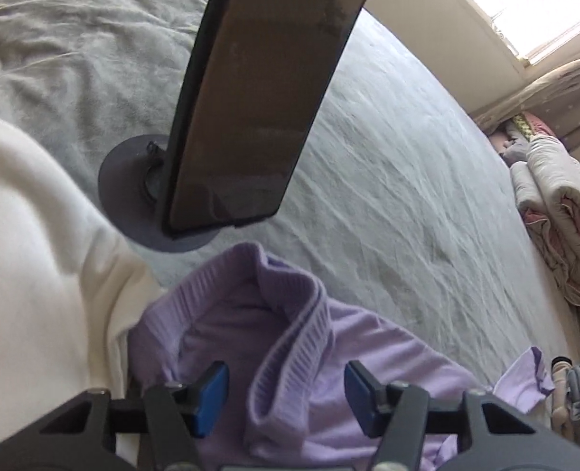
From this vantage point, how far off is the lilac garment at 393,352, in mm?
237 millimetres.
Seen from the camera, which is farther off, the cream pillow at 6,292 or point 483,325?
Point 483,325.
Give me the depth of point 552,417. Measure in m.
0.466 metres.
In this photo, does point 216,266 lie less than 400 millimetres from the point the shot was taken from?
Yes.
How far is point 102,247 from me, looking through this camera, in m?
0.142 metres.
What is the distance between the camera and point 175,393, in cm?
9.5 centimetres.
